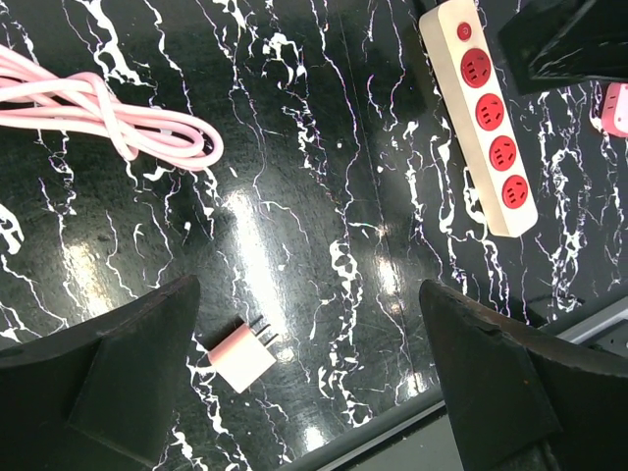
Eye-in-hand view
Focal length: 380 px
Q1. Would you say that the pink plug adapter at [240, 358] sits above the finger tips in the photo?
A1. no

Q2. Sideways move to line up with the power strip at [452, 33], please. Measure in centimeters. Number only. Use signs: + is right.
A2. 12.8

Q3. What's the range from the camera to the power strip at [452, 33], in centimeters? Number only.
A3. 35.3

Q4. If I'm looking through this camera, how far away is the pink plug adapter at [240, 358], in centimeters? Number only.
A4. 32.1

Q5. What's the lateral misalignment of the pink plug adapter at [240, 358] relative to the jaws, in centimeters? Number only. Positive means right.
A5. -6.1

